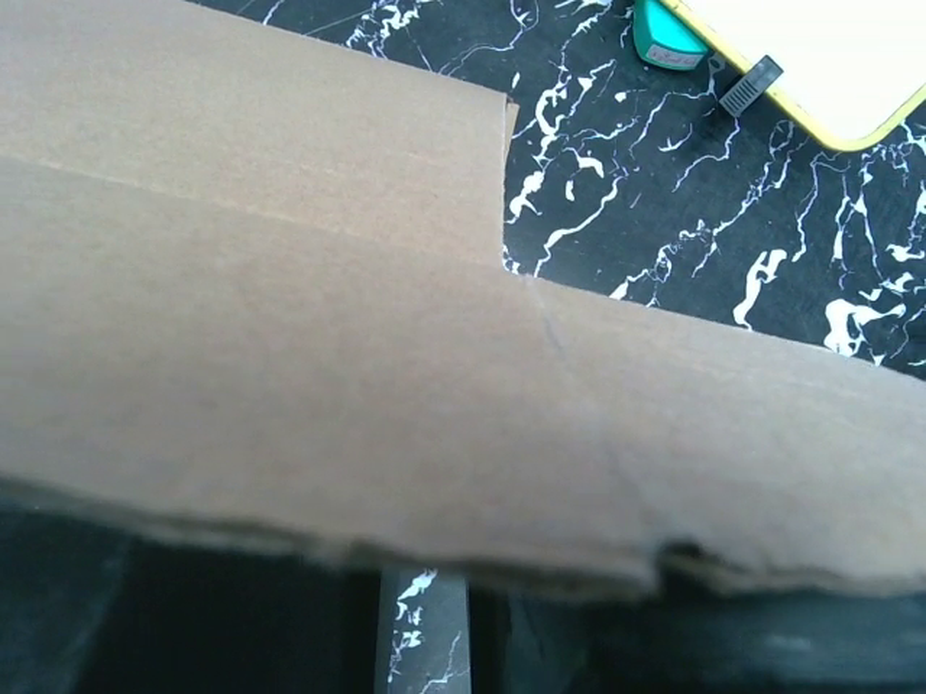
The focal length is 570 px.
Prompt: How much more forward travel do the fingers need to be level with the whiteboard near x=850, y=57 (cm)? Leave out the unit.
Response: 21.1

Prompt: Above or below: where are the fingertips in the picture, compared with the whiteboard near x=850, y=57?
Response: Below

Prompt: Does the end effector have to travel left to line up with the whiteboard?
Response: Nope

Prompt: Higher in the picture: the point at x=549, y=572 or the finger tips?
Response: The finger tips

